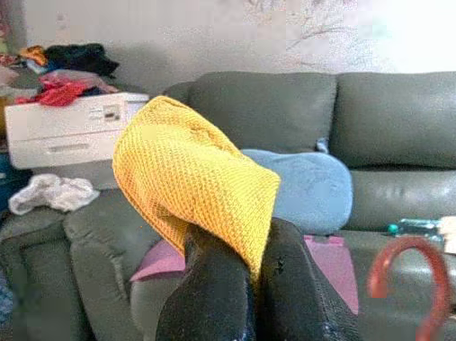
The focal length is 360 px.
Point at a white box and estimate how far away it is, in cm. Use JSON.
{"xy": [67, 142], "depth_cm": 104.2}
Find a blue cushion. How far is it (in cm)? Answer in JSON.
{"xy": [315, 193], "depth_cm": 117.5}
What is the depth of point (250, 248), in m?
0.07
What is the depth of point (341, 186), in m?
1.18
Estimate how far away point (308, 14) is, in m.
1.34
